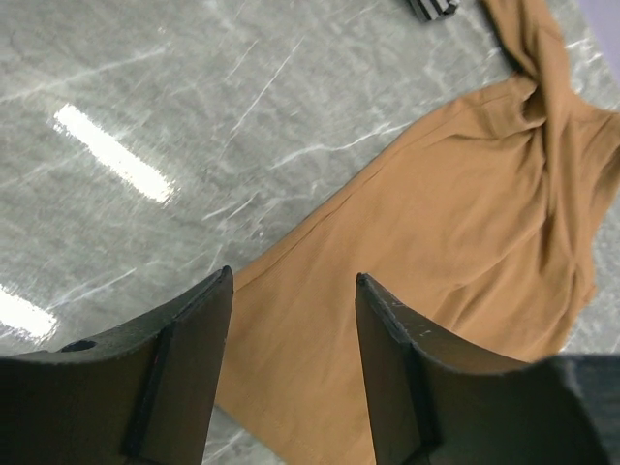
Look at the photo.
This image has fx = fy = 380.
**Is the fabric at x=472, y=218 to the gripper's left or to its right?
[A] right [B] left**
A

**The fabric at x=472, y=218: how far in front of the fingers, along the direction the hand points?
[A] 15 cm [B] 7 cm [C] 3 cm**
A

